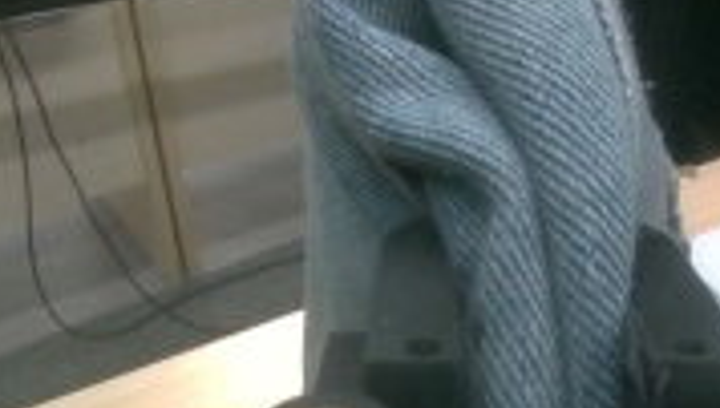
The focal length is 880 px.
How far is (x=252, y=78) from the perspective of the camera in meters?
1.651

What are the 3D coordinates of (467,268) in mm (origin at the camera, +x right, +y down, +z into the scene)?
(12, 7, 93)

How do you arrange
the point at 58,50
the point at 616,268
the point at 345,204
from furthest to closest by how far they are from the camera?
the point at 58,50 > the point at 345,204 > the point at 616,268

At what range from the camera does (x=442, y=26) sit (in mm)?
95

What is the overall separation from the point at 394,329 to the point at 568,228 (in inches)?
0.86

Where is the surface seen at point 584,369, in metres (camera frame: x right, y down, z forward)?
(0.023, 0.017, 0.088)

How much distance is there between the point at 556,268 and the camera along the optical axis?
0.295ft

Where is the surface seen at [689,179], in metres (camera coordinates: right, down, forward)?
(0.288, -0.021, 0.744)

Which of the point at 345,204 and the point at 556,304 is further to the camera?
the point at 345,204

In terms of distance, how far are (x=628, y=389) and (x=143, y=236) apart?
168.8cm

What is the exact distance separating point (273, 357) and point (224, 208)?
1.382 meters

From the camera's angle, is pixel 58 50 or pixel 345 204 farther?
pixel 58 50

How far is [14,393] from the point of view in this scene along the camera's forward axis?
1.475m

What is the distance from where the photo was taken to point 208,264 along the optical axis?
5.812 feet

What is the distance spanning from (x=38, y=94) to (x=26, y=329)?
467mm

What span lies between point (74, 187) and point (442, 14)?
4.954ft

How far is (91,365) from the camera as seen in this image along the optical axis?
5.003 feet

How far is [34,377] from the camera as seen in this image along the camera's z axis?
4.934 feet

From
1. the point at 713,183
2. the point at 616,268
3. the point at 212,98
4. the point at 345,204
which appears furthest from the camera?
the point at 212,98

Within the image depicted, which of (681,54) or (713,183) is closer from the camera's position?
(713,183)

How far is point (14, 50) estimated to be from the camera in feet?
4.564

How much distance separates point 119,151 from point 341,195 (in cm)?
151.1

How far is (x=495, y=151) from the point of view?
9.1 centimetres
